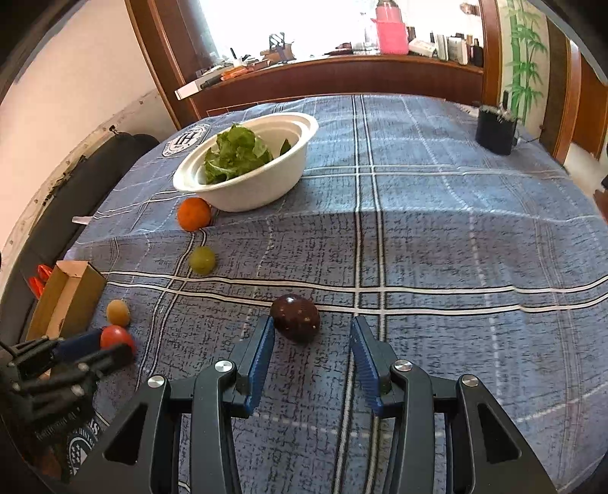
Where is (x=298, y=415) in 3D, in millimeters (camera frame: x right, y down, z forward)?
(-6, 81, 104)

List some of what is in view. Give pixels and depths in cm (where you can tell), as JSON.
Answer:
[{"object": "green grape", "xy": [202, 260], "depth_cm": 17.0}, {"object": "small black pot", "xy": [496, 129]}, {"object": "dark purple fruit", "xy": [295, 317], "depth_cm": 12.1}, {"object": "blue checked tablecloth", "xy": [437, 236], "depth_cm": 15.0}, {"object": "dark sofa", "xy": [87, 171]}]

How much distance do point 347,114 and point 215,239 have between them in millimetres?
284

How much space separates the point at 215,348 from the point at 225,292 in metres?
0.042

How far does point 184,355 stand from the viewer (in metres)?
0.136

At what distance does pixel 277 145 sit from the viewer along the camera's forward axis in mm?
221

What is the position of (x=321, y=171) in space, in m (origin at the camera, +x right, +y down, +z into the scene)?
(0.012, -0.093, 0.231)

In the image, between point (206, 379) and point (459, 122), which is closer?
point (206, 379)

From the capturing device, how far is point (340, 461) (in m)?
0.084

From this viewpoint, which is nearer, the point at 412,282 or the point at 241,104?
the point at 412,282

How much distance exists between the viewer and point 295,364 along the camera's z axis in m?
0.122

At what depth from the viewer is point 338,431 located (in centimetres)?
9.5

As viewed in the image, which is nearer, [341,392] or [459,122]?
[341,392]

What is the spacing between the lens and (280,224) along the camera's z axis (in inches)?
7.18

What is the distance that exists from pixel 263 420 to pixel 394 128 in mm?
344

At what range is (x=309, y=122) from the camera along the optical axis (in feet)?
0.646

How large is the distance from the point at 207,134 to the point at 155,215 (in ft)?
0.813

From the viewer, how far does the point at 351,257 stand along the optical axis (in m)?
0.159
